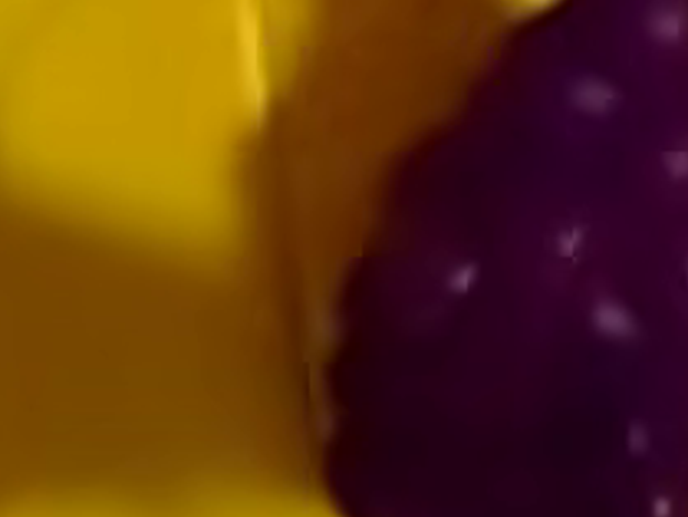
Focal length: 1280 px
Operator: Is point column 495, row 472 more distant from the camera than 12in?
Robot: No.
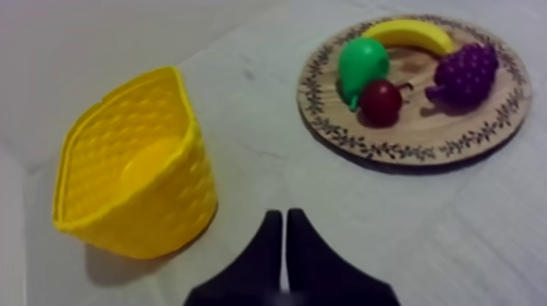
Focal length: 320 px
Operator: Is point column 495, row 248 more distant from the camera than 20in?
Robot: No.
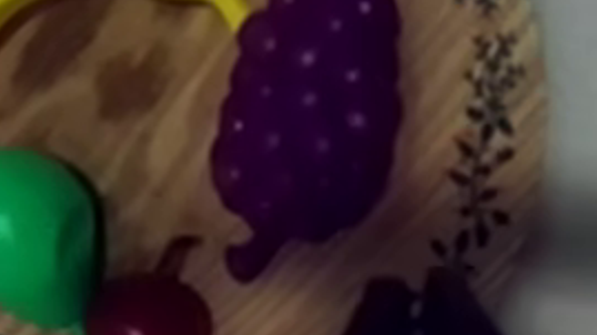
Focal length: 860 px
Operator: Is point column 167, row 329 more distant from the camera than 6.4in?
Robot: Yes.
